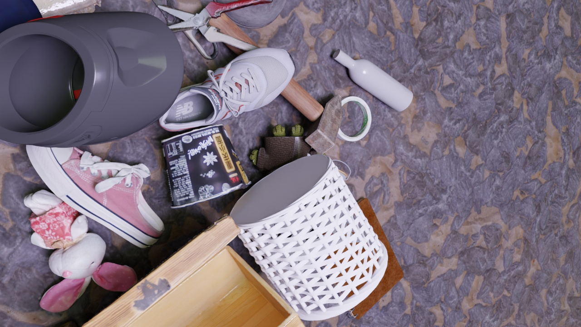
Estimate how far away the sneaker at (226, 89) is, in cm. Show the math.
Opposite edges: (160, 126), (293, 61)
Real size across the view ≈ 22.7 cm
Apparent size = sqrt((293 - 160)^2 + (126 - 61)^2) = 148 px
Focal length ≈ 420 px
Distance = focal length * real size / apparent size = 420 * 22.7 / 148 = 64.4 cm
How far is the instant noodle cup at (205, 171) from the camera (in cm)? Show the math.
Opposite edges: (171, 206), (250, 181)
Real size across the view ≈ 13.5 cm
Apparent size = sqrt((250 - 171)^2 + (206 - 181)^2) = 83 px
Distance = focal length * real size / apparent size = 420 * 13.5 / 83 = 68.3 cm
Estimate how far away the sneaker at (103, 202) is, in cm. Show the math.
Opposite edges: (25, 146), (164, 227)
Real size across the view ≈ 24.4 cm
Apparent size = sqrt((164 - 25)^2 + (227 - 146)^2) = 161 px
Distance = focal length * real size / apparent size = 420 * 24.4 / 161 = 63.7 cm
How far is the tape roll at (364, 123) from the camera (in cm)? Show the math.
Opposite edges: (354, 96), (354, 141)
Real size across the view ≈ 9.5 cm
Apparent size = 141 - 96 = 45 px
Distance = focal length * real size / apparent size = 420 * 9.5 / 45 = 88.7 cm
